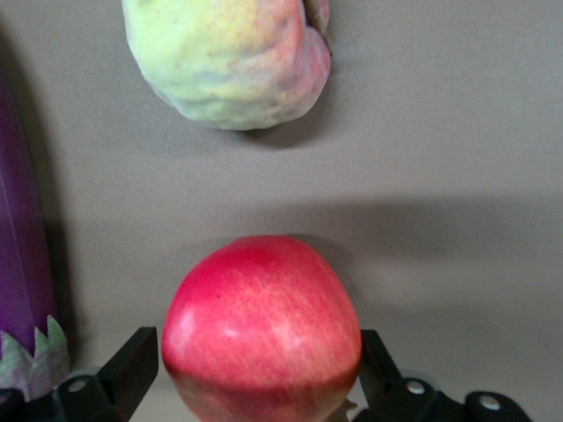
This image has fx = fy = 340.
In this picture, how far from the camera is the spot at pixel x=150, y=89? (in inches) 6.7 inches
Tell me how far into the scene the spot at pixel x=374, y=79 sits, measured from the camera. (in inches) 6.2 inches
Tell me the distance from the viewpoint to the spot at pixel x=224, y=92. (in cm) 10.6 centimeters
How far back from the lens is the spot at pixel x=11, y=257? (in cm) 15.9 centimeters
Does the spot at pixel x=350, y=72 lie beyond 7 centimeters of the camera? yes
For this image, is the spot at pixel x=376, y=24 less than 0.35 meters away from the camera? yes
